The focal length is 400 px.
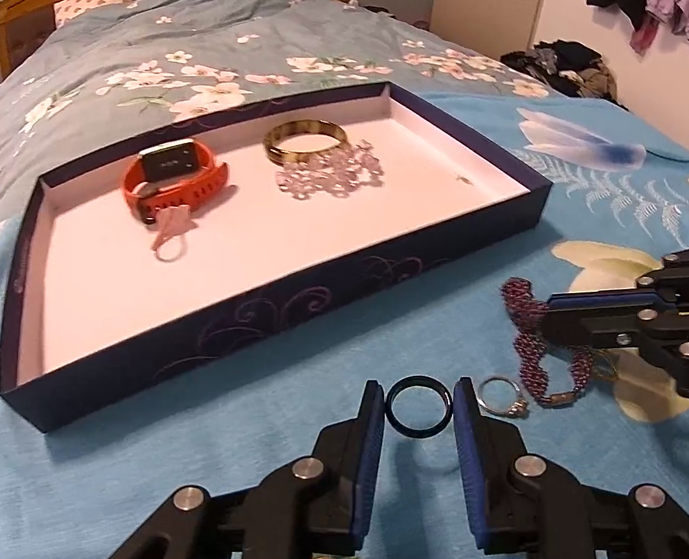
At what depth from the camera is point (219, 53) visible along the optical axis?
2.607 feet

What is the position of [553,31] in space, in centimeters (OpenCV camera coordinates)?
(94.9, -123.6, 146.8)

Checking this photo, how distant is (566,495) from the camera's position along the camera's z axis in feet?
0.200

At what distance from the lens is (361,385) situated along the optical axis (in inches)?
6.05

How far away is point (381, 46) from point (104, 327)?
973mm

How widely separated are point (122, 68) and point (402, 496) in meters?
0.855

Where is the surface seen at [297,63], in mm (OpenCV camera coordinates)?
(-120, -468, 780)

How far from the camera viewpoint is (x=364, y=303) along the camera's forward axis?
183 mm

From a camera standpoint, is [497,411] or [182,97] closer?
[497,411]

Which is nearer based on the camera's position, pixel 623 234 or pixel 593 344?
pixel 593 344

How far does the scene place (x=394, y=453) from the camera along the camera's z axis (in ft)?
0.438

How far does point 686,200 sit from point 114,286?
458 millimetres

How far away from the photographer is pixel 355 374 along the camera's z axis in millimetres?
157

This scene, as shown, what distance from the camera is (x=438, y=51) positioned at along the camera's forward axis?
2.894ft

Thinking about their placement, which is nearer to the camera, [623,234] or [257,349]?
[257,349]

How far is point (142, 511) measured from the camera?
0.114 metres

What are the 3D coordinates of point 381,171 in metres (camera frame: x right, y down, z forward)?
(0.023, -0.074, 0.264)

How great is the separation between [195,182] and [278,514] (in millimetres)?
199

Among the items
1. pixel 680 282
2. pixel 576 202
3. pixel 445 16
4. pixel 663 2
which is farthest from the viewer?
pixel 445 16

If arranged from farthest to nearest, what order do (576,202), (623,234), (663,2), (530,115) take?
(663,2), (530,115), (576,202), (623,234)

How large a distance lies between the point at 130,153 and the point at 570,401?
310mm

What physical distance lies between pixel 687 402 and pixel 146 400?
250 mm

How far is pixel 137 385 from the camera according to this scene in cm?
14.5
